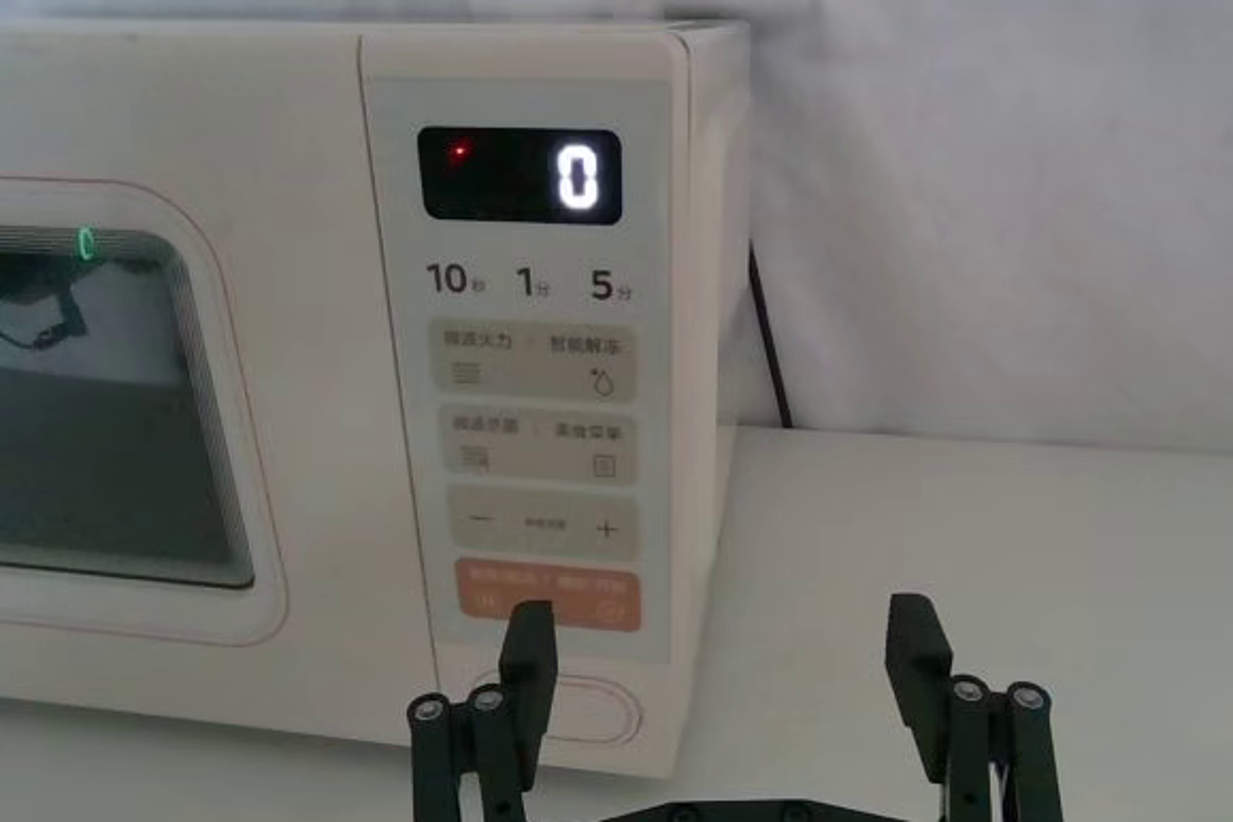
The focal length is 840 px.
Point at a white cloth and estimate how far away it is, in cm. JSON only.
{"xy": [1057, 203], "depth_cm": 47.7}
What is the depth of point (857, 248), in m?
0.506
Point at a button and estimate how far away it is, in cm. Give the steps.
Position in the image: (593, 527)
Edges: (451, 516), (637, 529)
Apparent span = sqrt((637 - 451)**2 + (529 - 516)**2) = 186 px
Actual span ~ 5.7 cm
Distance from the camera = focal length * actual span / apparent span = 840 * 5.7 / 186 = 25.7 cm
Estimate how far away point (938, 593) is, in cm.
40.2
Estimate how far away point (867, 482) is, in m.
0.491
